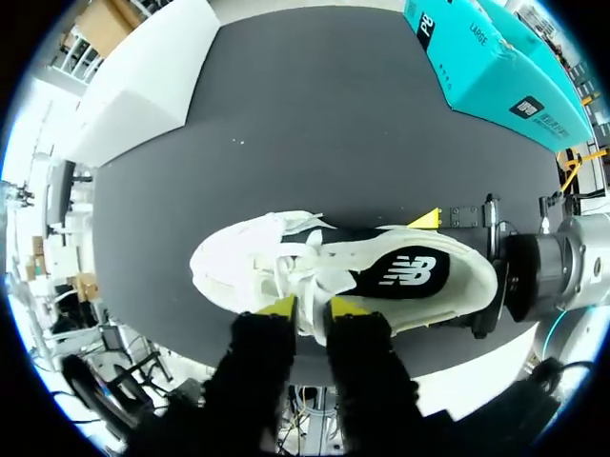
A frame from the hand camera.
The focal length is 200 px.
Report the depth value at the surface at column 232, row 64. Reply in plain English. Around 24.4 centimeters.
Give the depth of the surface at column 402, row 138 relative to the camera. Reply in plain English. 21.4 centimeters, roughly.
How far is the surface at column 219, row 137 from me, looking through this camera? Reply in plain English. I'd say 24.2 centimeters.
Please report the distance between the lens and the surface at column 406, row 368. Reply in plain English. About 21.2 centimeters.
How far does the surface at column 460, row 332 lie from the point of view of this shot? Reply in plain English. 20.2 centimeters.
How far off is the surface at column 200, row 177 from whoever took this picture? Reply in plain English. Looks like 24.4 centimeters.
